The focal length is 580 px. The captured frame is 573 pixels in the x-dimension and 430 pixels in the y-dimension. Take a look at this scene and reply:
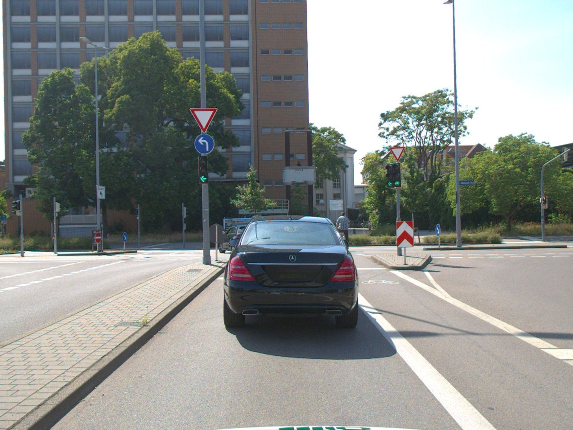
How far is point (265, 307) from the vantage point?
6.87m

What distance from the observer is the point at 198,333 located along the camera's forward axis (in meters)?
7.59

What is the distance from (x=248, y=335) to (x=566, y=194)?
48.0 meters

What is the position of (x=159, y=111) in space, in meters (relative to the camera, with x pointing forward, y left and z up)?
(57.20, 12.49, 9.73)

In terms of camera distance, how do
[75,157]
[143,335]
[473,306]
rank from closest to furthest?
[143,335] → [473,306] → [75,157]

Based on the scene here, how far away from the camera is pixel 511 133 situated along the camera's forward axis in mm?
50138

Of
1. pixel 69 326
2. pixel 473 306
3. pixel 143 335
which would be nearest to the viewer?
pixel 143 335

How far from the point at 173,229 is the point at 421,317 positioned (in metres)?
61.5

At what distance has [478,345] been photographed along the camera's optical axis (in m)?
6.99

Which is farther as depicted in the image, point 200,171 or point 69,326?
point 200,171

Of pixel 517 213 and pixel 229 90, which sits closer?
pixel 517 213

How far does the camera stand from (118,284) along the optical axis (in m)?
13.6

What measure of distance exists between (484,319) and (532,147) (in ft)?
137

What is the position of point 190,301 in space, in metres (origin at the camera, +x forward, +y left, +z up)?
(10.34, 1.71, -1.48)

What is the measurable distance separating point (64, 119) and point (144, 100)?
7.45m

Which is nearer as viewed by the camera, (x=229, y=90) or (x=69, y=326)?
(x=69, y=326)

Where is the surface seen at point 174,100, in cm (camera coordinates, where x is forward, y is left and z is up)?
(5519, 1067, 1039)

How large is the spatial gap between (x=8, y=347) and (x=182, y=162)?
63.2 metres

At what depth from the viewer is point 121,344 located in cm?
650

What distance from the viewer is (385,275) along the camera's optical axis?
15.1 metres

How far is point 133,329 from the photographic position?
23.6 feet

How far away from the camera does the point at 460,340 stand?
7279 millimetres

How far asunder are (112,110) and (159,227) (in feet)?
52.4
